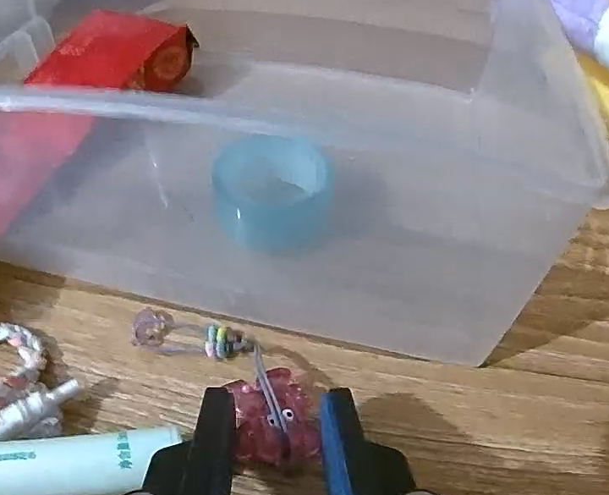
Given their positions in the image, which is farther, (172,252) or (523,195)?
(172,252)

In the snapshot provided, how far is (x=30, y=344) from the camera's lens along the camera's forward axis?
138 millimetres

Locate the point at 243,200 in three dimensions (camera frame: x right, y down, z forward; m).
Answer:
(-0.013, -0.010, 0.110)

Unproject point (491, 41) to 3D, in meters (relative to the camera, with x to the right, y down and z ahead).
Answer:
(0.087, -0.096, 0.218)

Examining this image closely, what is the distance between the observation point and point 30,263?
0.515 ft

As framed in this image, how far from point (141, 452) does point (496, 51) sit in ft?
0.690

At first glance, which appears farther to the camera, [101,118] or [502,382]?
[502,382]

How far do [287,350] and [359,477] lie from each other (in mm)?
67

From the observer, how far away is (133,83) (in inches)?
7.98

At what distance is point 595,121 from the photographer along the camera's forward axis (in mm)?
99

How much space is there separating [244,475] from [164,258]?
6.0 cm

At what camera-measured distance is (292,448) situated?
0.398ft

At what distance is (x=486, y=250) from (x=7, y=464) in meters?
0.117

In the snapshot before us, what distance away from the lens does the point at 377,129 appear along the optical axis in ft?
0.302

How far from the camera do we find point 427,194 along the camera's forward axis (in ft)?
0.316

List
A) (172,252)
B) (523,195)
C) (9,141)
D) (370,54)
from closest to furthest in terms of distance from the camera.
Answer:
(523,195) → (9,141) → (172,252) → (370,54)

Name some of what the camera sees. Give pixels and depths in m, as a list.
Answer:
- small pink beaded charm (277, 431): 0.123 m
- red box (112, 51): 0.207 m
- blue tape roll (273, 195): 0.107 m

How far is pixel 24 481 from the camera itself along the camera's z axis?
0.323ft
